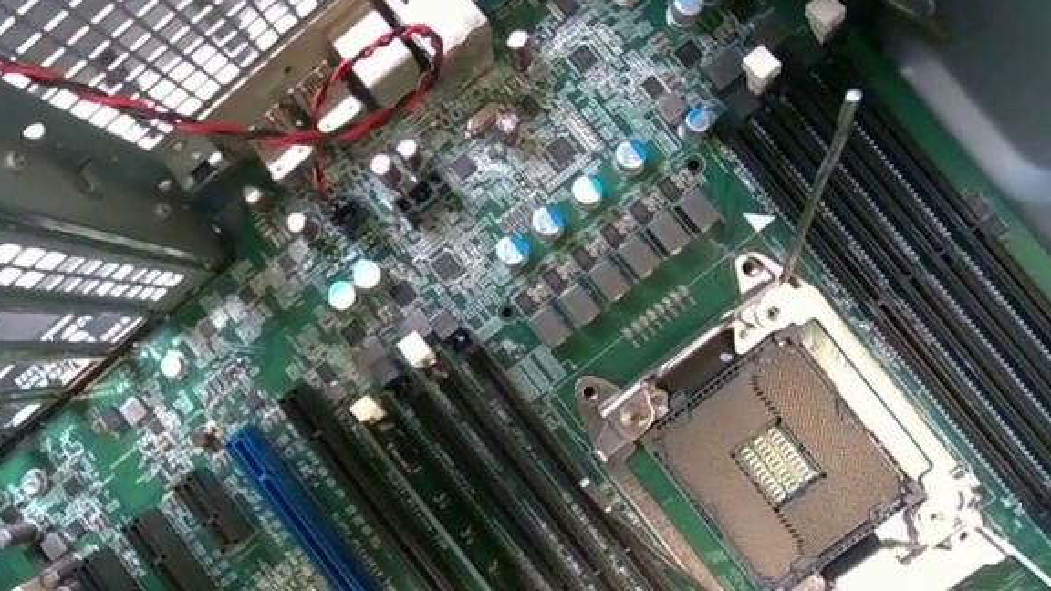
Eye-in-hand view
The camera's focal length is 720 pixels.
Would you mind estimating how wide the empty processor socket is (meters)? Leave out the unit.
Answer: 0.049
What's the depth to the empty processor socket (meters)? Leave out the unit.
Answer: 0.201
